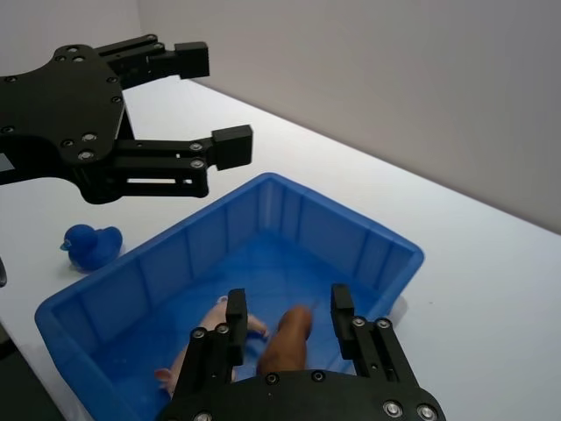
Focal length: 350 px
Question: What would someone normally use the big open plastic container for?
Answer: Storing or carrying things

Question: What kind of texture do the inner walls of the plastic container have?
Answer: They have vertical ridges or panel lines running down them.

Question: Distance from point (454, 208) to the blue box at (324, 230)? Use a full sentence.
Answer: Going straight from the blue box at (324, 230) to point (454, 208) covers 22.3 centimeters.

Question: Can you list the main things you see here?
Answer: Blue bin, toy pig, brown object, blue rubber duck, black grippers

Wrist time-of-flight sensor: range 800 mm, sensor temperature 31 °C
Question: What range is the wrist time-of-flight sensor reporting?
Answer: The wrist time-of-flight sensor is reporting a range of 800 mm.

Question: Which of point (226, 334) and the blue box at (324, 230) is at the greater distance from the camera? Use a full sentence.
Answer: Between point (226, 334) and the blue box at (324, 230), the object deeper in the scene is the blue box at (324, 230).

